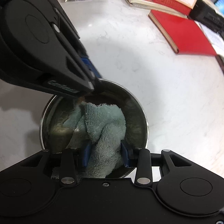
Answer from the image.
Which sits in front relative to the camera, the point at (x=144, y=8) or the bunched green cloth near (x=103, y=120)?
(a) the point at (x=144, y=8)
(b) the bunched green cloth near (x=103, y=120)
b

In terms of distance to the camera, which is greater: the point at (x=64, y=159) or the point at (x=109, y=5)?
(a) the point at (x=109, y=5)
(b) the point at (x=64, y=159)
a

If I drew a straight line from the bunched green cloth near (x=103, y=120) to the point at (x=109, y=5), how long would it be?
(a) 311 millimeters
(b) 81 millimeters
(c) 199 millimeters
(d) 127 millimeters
a

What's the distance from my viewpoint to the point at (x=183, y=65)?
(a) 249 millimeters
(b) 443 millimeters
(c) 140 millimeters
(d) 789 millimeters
a

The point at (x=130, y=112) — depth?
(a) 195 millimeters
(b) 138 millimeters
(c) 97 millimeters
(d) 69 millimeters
b

